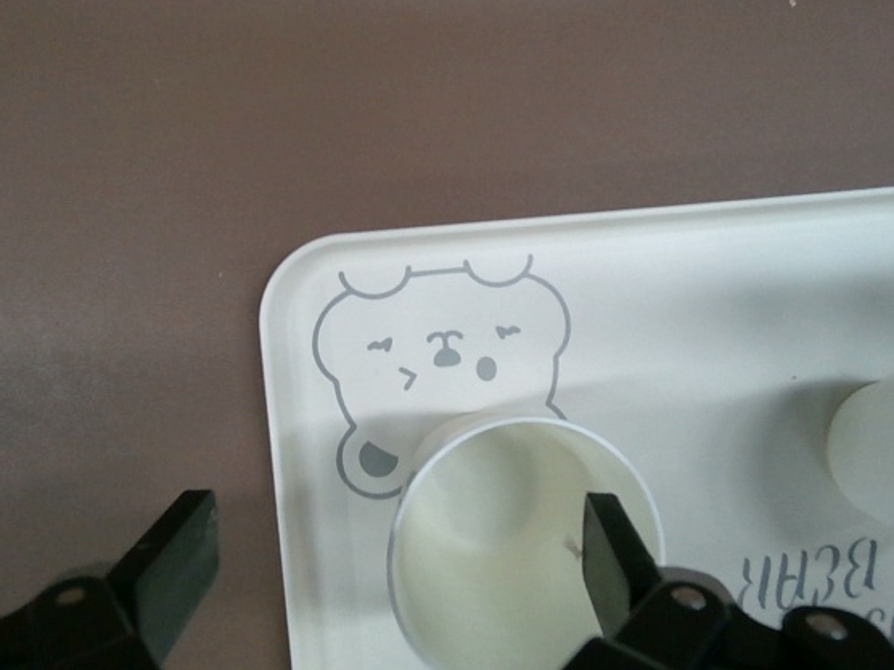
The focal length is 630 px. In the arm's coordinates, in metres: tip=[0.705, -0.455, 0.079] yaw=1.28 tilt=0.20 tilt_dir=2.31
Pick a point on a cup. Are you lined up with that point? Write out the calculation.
Cup: at (486, 582)
Spot straight below the gripper: (392, 467)
Error right in the picture ≈ 0.035 m
Error up in the picture ≈ -0.044 m
Picture right, in the arm's axes = (cos(yaw), sin(yaw)) = (cos(1.28), sin(1.28)) = (0.287, 0.958)
Picture up, in the arm's axes = (-sin(yaw), cos(yaw)) = (-0.958, 0.287)
Move = error right × picture right + error up × picture up = 0.035 × (0.287, 0.958) + (-0.044) × (-0.958, 0.287) = (0.052, 0.021) m
Target = tip + move = (0.705, -0.455) + (0.052, 0.021) = (0.757, -0.434) m
Length of the move = √(0.052² + 0.021²) = 0.056 m
Lined up (within 0.02 m)? 0.056 ≥ 0.02, so no
